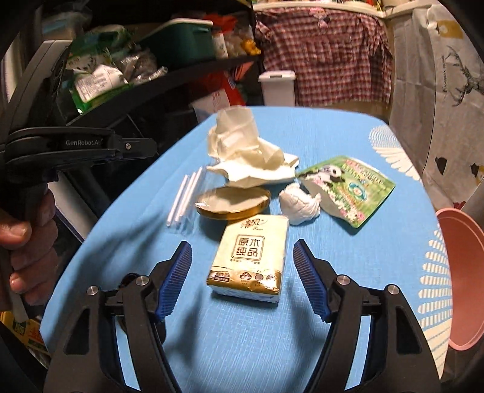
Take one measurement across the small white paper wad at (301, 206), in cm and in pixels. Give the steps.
Real size ~ 4.2 cm
Edges: (292, 182), (307, 221)
Size in the image = sqrt((307 - 292)**2 + (221 - 182)**2) = 42 px
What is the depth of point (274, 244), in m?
0.14
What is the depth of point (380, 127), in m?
0.32
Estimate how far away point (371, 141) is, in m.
0.28
